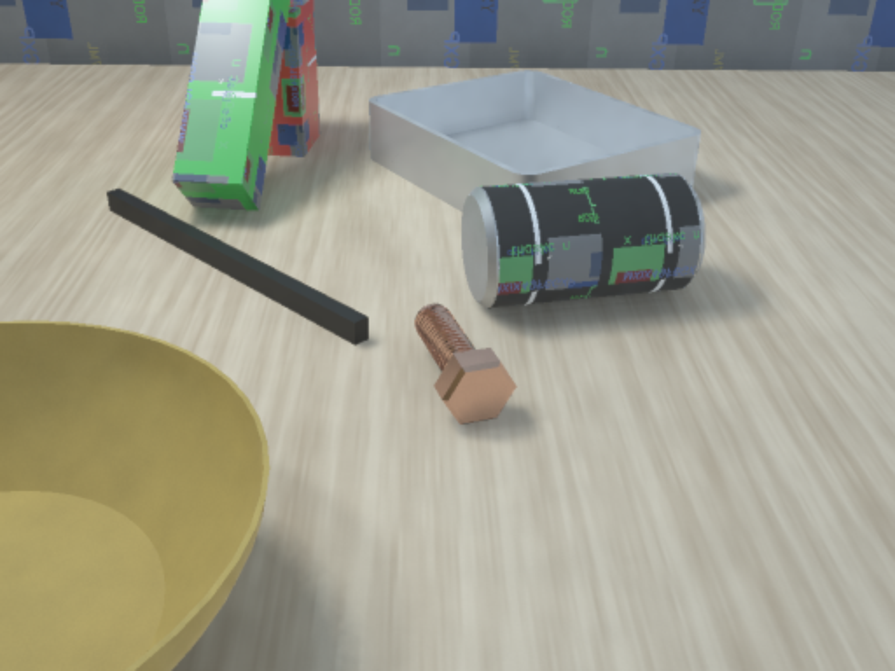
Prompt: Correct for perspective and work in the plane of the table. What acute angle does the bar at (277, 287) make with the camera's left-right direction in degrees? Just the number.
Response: 44

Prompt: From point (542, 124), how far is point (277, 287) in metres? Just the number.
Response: 0.355

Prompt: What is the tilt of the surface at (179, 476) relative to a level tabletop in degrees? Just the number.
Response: 49

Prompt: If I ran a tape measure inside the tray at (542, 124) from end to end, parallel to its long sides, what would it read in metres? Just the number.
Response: 0.185

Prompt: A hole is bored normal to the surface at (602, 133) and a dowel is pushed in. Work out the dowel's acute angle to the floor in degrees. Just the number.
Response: 0

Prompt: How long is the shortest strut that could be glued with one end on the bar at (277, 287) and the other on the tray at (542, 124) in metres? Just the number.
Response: 0.148

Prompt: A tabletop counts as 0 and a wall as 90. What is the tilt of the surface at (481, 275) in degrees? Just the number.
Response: 89

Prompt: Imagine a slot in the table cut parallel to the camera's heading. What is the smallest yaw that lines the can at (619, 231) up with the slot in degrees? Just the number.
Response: 76

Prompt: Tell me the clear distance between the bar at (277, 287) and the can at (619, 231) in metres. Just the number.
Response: 0.063

